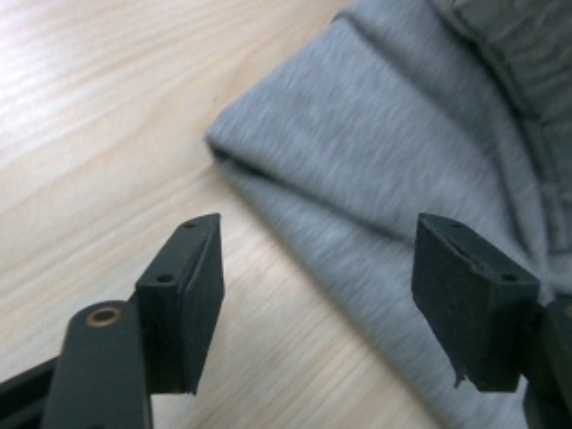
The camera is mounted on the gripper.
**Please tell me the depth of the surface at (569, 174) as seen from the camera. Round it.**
Approximately 0.14m

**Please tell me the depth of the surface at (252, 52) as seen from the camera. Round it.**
Approximately 0.18m

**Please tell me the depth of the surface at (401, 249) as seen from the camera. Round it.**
Approximately 0.12m

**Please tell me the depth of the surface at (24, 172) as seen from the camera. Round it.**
Approximately 0.14m

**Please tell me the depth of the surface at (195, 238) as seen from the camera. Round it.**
Approximately 0.09m

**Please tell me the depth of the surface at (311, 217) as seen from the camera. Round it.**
Approximately 0.13m

